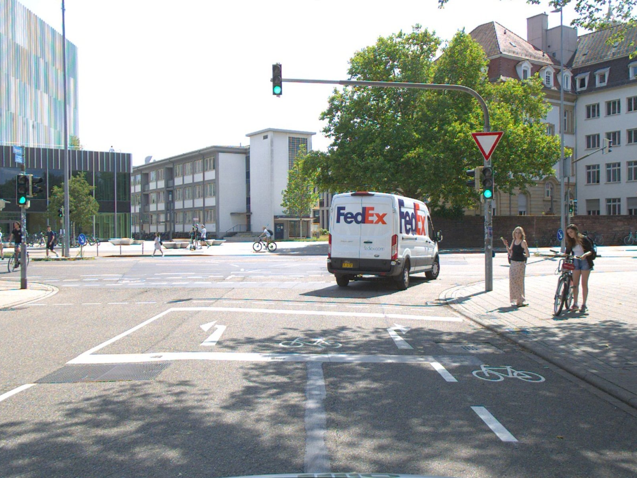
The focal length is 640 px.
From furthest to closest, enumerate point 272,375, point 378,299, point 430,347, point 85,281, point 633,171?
point 633,171 → point 85,281 → point 378,299 → point 430,347 → point 272,375

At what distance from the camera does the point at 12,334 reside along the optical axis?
1053cm

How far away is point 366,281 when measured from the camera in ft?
64.4

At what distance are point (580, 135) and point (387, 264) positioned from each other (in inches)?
2385

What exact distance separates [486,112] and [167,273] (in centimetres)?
3066

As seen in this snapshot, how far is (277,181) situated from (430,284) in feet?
198

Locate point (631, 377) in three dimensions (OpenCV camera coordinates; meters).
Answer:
(3.32, 1.40, 6.84)

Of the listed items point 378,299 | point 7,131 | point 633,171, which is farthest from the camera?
point 7,131

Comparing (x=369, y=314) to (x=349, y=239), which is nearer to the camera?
(x=369, y=314)

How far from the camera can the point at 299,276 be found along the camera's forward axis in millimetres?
22031

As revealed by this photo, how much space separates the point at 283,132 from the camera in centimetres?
7839

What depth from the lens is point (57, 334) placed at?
1023cm

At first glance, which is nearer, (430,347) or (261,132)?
(430,347)

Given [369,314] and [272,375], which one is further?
[369,314]

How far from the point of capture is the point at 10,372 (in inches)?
290

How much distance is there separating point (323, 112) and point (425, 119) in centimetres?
967

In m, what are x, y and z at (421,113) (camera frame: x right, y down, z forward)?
(7.52, -8.76, 47.03)

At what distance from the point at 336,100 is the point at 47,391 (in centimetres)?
4787

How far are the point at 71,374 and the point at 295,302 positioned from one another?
294 inches

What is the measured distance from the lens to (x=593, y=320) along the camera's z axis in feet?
35.8

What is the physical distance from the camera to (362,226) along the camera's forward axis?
55.7ft

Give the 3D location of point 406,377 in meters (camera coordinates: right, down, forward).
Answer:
(0.97, 1.45, 7.05)

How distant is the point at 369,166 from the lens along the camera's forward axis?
1787 inches
